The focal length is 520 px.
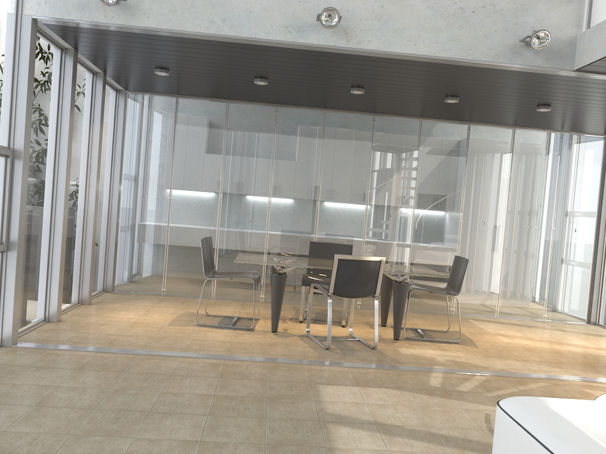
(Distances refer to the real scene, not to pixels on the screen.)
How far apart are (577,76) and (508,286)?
357cm

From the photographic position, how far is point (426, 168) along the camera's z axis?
7.28 meters

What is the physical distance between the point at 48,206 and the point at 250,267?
281cm

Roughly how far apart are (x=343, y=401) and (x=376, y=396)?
0.95 feet

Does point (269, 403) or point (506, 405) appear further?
point (269, 403)

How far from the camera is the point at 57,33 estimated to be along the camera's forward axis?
4649 mm

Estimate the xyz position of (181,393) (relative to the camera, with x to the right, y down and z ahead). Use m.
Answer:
(-0.83, 1.14, 3.58)

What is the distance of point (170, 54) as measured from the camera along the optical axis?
5004 millimetres

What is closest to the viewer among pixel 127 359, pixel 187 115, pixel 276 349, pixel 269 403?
pixel 269 403

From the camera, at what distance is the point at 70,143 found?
206 inches

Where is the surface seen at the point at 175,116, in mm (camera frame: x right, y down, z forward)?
(-1700, -1471, 6996)

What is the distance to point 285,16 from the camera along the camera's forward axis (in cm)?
435

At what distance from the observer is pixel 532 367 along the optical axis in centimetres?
495

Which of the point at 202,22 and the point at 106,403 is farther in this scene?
the point at 202,22

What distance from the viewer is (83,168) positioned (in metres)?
5.95

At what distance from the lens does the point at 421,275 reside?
5495 millimetres

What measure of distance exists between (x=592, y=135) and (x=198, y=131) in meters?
5.48

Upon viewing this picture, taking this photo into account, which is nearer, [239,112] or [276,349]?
[276,349]

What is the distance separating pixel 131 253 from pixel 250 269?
1611mm

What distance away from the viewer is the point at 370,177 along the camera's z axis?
719cm

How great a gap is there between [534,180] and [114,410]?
6.31m

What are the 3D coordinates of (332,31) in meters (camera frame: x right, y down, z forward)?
(0.25, -1.63, 4.37)

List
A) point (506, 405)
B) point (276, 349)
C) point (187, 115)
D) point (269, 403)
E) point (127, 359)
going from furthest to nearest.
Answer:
1. point (187, 115)
2. point (276, 349)
3. point (127, 359)
4. point (269, 403)
5. point (506, 405)
